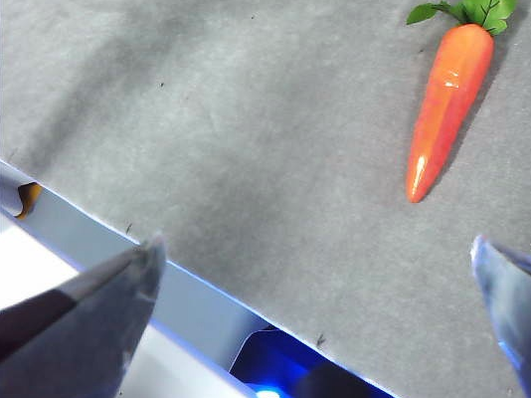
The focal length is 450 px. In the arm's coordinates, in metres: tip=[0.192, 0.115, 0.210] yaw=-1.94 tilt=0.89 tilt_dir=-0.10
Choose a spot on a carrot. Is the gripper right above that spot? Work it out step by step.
Carrot: pixel (449, 108)
Where the gripper would land: (414, 330)
Offset right in the image ≈ 0.044 m
Offset up in the image ≈ 0.147 m
Image right, in the arm's axes = (cos(yaw), sin(yaw)) = (cos(-1.94), sin(-1.94)) = (-0.361, -0.933)
Image up, in the arm's axes = (-sin(yaw), cos(yaw)) = (0.933, -0.361)
Move = offset right · image right + offset up · image up = 0.044 · (-0.361, -0.933) + 0.147 · (0.933, -0.361) = (0.121, -0.094) m
Goal = tip + move = (0.192, 0.115) + (0.121, -0.094) = (0.313, 0.021) m
Distance to move = √(0.121² + (-0.094)²) = 0.153 m
Lined up (within 0.02 m)? 0.153 ≥ 0.02, so no
